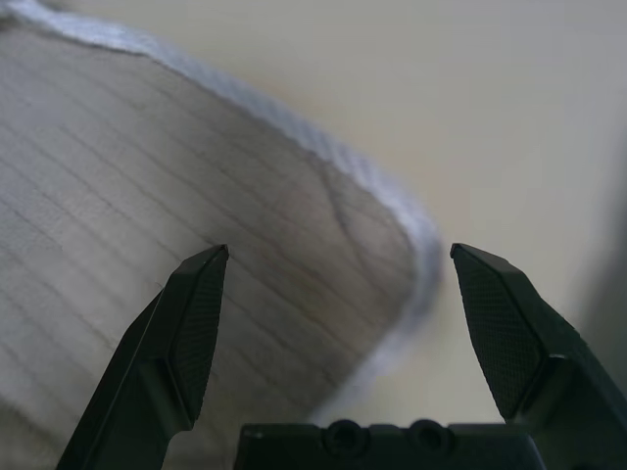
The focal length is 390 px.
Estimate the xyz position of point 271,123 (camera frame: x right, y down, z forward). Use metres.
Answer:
(-0.017, -0.051, 0.178)

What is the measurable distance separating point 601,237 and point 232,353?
0.509 ft

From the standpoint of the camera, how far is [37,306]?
0.518ft

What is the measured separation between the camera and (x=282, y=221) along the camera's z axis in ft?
0.543

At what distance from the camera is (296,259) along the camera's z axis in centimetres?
16.1

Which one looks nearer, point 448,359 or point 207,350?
point 207,350

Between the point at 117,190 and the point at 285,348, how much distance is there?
103 mm

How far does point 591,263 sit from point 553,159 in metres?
0.046

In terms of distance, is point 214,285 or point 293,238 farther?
point 293,238

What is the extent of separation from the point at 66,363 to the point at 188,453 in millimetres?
61

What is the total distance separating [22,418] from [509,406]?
0.168 metres

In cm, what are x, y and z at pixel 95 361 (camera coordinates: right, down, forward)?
(-8.4, 5.0, 15.1)

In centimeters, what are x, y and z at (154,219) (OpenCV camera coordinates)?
(-6.7, -0.6, 16.8)

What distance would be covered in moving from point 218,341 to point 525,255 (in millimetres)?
128

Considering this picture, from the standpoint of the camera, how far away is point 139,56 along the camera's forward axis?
0.195m

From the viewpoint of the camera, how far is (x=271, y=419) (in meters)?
0.143

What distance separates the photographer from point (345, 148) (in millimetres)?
173

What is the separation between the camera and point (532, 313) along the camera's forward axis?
0.085 metres

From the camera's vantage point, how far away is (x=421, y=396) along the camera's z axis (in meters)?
0.146

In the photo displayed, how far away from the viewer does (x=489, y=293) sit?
101 millimetres

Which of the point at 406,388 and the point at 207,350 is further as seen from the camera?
the point at 406,388
